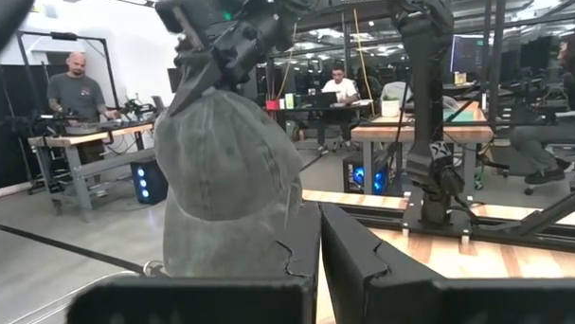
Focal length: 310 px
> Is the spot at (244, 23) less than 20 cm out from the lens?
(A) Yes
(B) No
(B) No
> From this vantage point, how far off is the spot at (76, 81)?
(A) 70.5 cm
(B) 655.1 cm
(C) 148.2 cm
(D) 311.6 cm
(D) 311.6 cm
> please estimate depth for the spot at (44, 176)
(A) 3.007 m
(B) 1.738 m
(A) 3.007 m
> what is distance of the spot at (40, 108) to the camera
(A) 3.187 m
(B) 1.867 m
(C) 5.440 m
(A) 3.187 m
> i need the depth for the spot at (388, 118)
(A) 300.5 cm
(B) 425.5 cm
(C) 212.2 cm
(C) 212.2 cm
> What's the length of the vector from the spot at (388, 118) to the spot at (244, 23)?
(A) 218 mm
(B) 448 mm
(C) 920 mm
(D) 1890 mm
(D) 1890 mm
